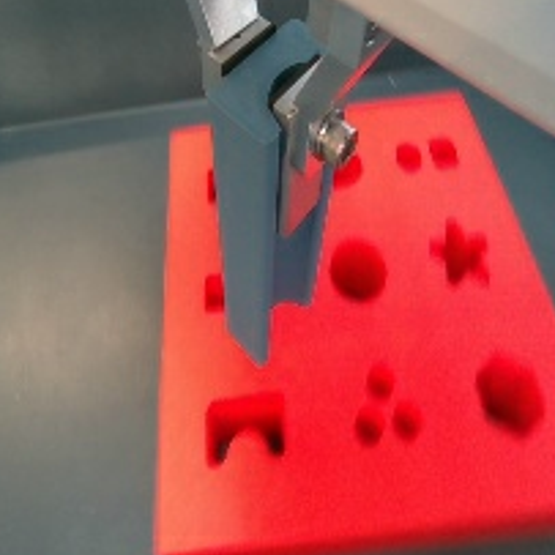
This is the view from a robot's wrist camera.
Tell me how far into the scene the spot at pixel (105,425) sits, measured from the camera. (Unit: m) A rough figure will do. It's 0.28 m away.
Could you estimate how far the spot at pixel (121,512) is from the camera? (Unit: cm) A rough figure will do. Estimated at 26 cm.
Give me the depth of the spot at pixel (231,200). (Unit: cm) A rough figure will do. Estimated at 14 cm.
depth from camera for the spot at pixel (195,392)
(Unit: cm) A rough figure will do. About 24 cm from the camera.
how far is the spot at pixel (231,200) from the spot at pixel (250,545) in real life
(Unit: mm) 131 mm
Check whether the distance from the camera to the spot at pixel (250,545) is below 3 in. no
